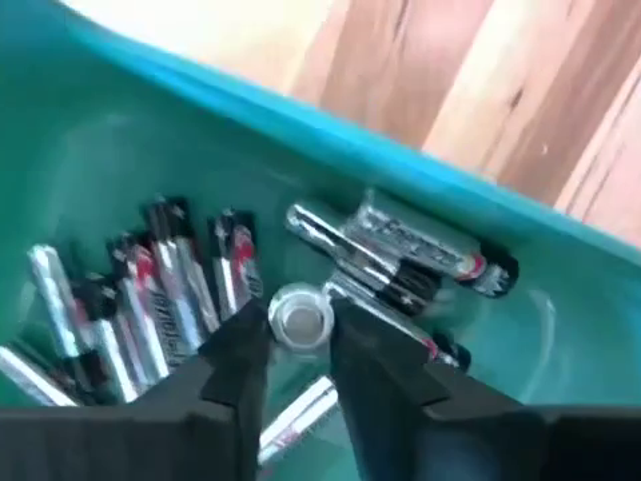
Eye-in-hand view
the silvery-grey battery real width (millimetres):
14
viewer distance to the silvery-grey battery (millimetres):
95
